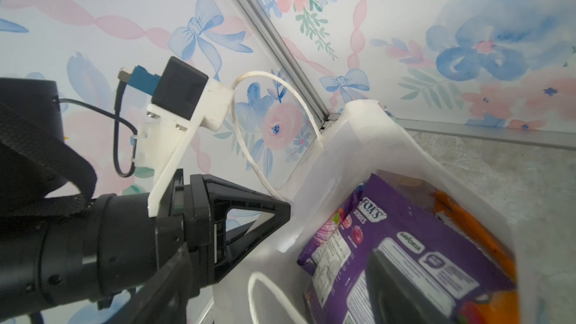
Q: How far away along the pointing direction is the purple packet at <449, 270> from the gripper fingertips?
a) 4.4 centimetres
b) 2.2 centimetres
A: b) 2.2 centimetres
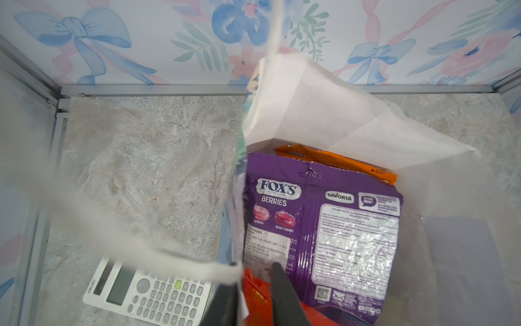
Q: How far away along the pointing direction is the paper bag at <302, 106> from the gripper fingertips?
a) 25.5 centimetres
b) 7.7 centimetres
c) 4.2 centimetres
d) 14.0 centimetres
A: b) 7.7 centimetres
